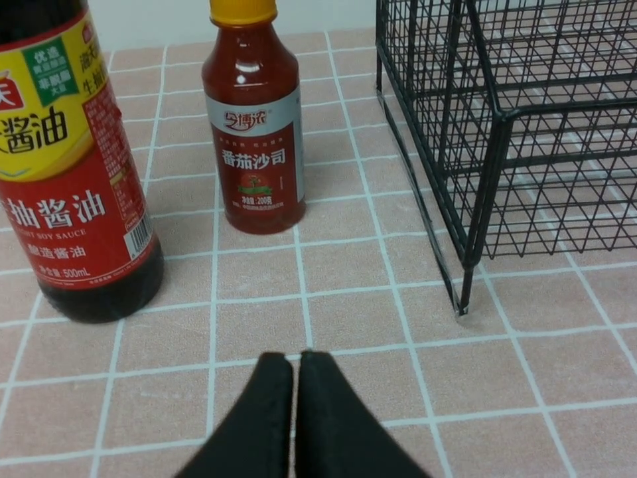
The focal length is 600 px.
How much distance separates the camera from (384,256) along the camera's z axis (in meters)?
0.334

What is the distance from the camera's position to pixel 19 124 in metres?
0.216

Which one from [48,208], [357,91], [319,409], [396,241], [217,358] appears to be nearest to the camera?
[319,409]

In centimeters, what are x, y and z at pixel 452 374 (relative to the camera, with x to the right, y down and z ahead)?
(6.0, 6.1, 27.4)

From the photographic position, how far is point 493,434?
25.1cm

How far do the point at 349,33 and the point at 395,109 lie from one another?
0.143 metres

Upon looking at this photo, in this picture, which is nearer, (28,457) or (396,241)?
(28,457)

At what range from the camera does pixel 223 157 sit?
321 mm

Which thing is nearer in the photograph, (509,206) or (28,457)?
(28,457)

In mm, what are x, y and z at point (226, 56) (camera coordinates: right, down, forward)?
(-44, -88, 288)

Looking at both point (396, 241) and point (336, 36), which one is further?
point (336, 36)

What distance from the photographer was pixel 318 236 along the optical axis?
34.8cm

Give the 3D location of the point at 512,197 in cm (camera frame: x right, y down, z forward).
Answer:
(11.5, -2.5, 36.5)

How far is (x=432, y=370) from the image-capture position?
27.6 centimetres

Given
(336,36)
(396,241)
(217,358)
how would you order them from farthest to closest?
1. (336,36)
2. (396,241)
3. (217,358)

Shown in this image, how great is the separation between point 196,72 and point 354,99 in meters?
0.144

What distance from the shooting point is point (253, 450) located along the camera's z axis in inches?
3.10

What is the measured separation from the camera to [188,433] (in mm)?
254

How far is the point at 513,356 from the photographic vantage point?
28.0 centimetres

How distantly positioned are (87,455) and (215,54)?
0.636ft

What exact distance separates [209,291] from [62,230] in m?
0.089

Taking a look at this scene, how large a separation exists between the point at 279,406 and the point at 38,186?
0.605 feet

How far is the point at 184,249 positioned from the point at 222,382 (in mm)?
98
